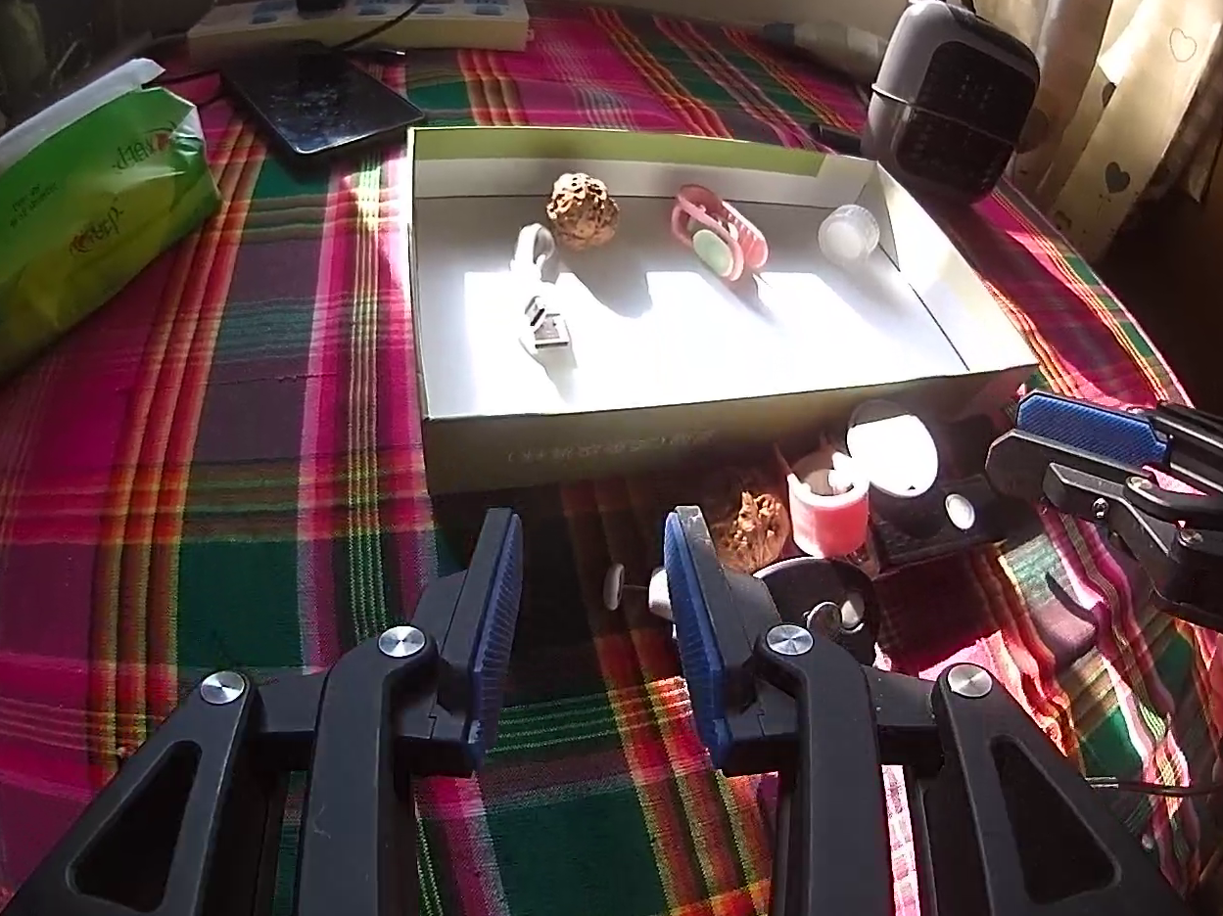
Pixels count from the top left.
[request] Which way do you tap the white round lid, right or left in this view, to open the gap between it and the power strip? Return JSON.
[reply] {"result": "right"}
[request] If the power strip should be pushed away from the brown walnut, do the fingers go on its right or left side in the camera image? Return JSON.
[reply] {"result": "right"}
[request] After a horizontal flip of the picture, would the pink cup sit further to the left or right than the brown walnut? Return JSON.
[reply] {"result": "left"}
